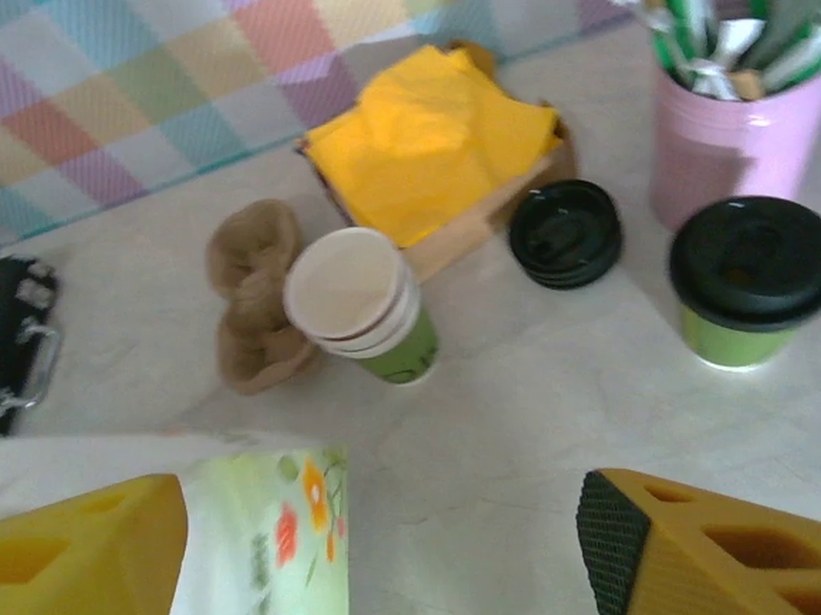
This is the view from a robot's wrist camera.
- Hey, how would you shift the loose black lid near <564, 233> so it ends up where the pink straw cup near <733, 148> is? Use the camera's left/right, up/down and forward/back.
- Right: 7.0cm, up: 4.3cm, back: 11.6cm
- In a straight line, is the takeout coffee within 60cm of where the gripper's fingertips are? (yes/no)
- Yes
